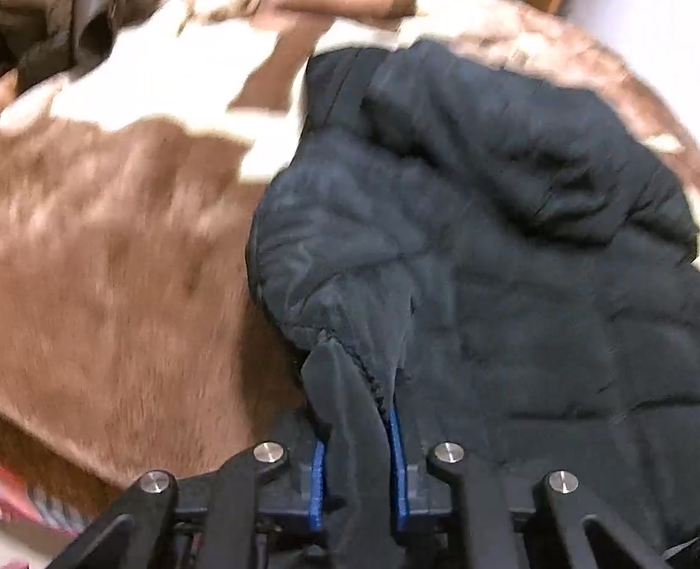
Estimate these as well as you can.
- What's the range from the camera to point (x=533, y=190), in mm?
- The camera is 273 mm from point (x=533, y=190).
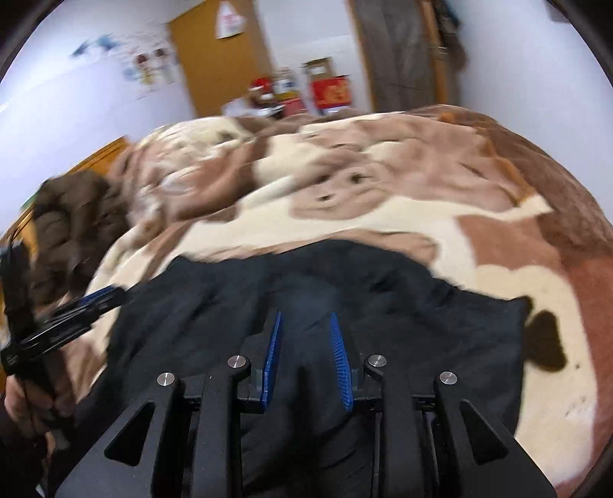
- What's the range from the camera to point (x=477, y=146), in mm?
- The camera is 418 mm from point (x=477, y=146).
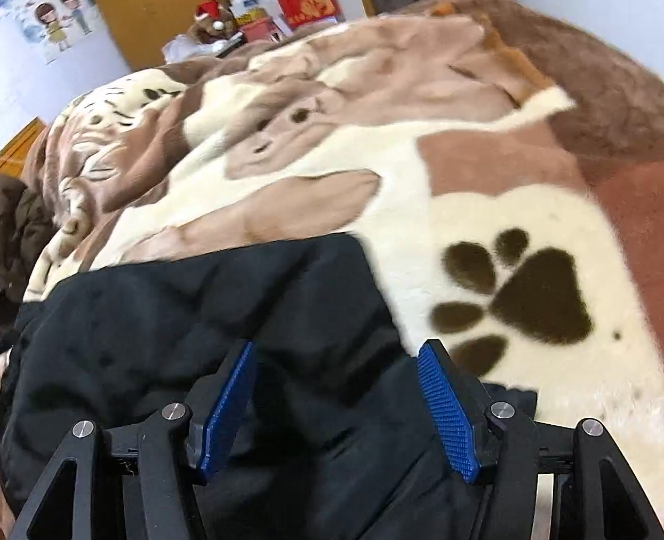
- What's the range from the camera to point (x=383, y=58), in mm?
- The camera is 487 mm from point (x=383, y=58).
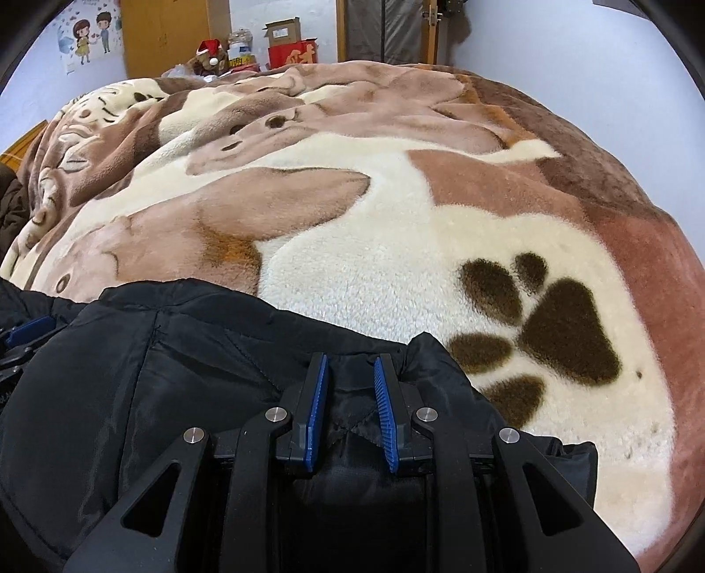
- What's the range from the camera to point (x=488, y=181), in mm?
- The camera is 203 mm from point (x=488, y=181).
